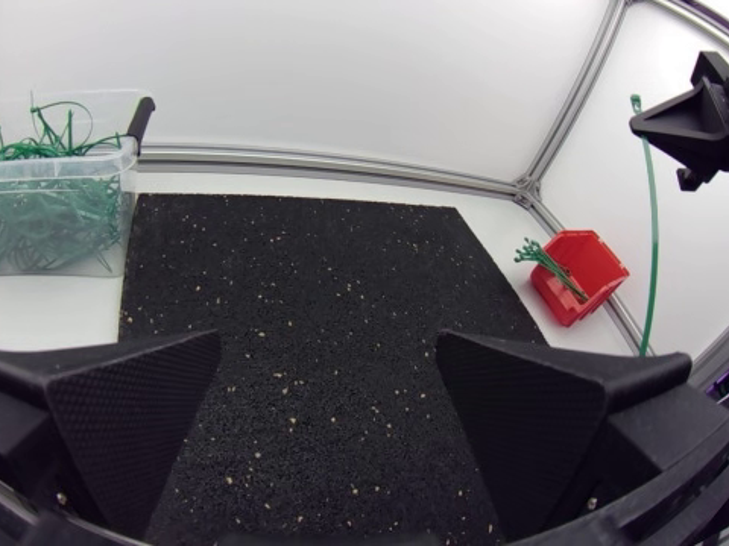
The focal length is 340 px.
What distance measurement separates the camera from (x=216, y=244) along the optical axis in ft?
1.352

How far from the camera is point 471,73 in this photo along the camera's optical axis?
2.011 feet

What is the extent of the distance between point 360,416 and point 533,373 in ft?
0.962

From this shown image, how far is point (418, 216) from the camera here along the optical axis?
2.076ft

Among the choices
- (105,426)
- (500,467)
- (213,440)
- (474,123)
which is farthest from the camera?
(474,123)

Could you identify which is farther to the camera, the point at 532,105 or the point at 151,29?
the point at 532,105

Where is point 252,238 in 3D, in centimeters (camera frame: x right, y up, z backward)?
(-14.9, 4.5, -44.3)

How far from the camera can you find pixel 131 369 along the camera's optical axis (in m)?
0.061

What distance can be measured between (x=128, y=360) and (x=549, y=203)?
1040 millimetres

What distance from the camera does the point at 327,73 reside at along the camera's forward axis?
1.711 feet

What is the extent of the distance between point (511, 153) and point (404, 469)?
825mm

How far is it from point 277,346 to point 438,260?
31.6 cm

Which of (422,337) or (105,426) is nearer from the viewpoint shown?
(105,426)

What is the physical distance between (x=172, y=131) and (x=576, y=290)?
0.833 meters

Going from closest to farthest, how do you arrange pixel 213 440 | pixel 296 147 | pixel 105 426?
pixel 105 426 → pixel 213 440 → pixel 296 147

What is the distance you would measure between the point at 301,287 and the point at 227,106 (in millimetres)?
344

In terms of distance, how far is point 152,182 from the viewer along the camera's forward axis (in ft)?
1.519

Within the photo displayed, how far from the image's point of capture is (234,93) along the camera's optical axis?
487 mm

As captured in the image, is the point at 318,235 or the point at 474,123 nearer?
the point at 318,235

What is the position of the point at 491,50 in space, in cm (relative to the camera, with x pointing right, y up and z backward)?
(28.3, 45.8, -58.2)

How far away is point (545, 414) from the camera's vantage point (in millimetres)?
62

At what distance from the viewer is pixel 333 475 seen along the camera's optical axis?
0.277m

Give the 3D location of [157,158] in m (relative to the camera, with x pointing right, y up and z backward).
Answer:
(-0.339, 0.186, -0.470)
